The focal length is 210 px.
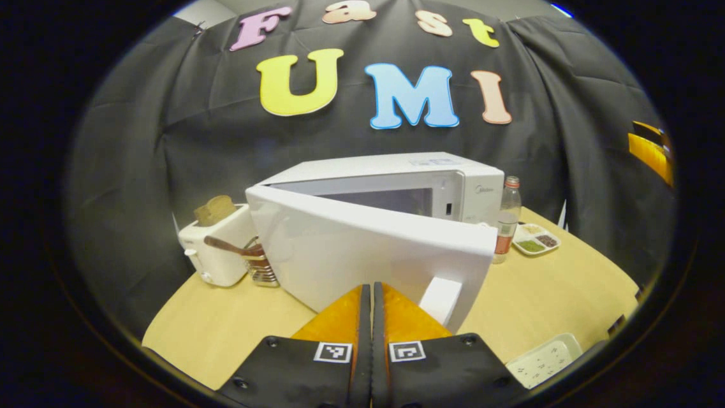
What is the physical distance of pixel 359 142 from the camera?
74.2 centimetres

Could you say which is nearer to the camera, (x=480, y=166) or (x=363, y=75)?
(x=480, y=166)

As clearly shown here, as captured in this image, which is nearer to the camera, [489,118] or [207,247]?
[207,247]

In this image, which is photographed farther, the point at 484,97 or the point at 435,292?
the point at 484,97

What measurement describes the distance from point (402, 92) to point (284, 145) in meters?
0.515

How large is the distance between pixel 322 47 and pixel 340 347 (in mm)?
977

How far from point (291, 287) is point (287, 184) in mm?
228

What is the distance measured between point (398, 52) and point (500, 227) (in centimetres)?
83.4

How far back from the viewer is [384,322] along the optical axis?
3.68 inches

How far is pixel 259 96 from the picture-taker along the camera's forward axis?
0.620 metres

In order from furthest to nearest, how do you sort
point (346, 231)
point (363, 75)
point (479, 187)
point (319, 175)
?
point (363, 75) → point (319, 175) → point (479, 187) → point (346, 231)

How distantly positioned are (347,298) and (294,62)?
2.962 ft

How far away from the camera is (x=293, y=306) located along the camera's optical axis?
0.375 m

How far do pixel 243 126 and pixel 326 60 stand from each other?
0.448 meters

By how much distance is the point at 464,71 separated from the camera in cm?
63.5

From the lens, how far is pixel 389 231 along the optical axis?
151 mm

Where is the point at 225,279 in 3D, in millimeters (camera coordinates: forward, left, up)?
(399, 354, -222)

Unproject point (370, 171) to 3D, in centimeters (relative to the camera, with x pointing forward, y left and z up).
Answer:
(35.3, -1.4, 6.6)

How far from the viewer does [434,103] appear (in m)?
0.684

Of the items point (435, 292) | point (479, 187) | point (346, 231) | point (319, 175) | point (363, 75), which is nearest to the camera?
point (435, 292)

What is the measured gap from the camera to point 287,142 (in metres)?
0.710

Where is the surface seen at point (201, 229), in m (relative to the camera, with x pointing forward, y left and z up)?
(0.380, 0.400, -0.074)

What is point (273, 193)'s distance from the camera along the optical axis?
27.3 cm
